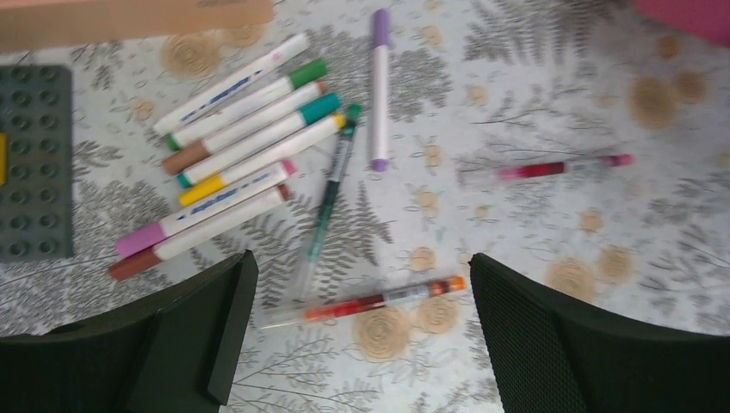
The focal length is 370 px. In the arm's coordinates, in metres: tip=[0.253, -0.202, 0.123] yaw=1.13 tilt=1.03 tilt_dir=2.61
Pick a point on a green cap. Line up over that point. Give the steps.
Green cap: at (312, 70)
Where the gripper would land: (339, 260)
Error right in the picture ≈ -0.023 m
Error up in the picture ≈ 0.133 m
Picture right, in the arm's axes = (cos(yaw), sin(yaw)) = (cos(1.13), sin(1.13)) = (0.427, 0.904)
Picture up, in the arm's axes = (-sin(yaw), cos(yaw)) = (-0.904, 0.427)
Move = error right × picture right + error up × picture up = -0.023 × (0.427, 0.904) + 0.133 × (-0.904, 0.427) = (-0.130, 0.036) m
Target = tip + move = (0.253, -0.202) + (-0.130, 0.036) = (0.123, -0.166) m
Distance to move = √((-0.130)² + 0.036²) = 0.135 m
Lined up before the move (within 0.02 m)? 0.135 ≥ 0.02, so no
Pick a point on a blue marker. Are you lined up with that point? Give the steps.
Blue marker: at (247, 75)
Where the gripper would land: (339, 260)
Error right in the picture ≈ -0.068 m
Error up in the picture ≈ 0.127 m
Picture right, in the arm's axes = (cos(yaw), sin(yaw)) = (cos(1.13), sin(1.13)) = (0.427, 0.904)
Picture up, in the arm's axes = (-sin(yaw), cos(yaw)) = (-0.904, 0.427)
Move = error right × picture right + error up × picture up = -0.068 × (0.427, 0.904) + 0.127 × (-0.904, 0.427) = (-0.144, -0.007) m
Target = tip + move = (0.253, -0.202) + (-0.144, -0.007) = (0.109, -0.209) m
Distance to move = √((-0.144)² + (-0.007)²) = 0.144 m
Lined up (within 0.02 m)? 0.144 ≥ 0.02, so no
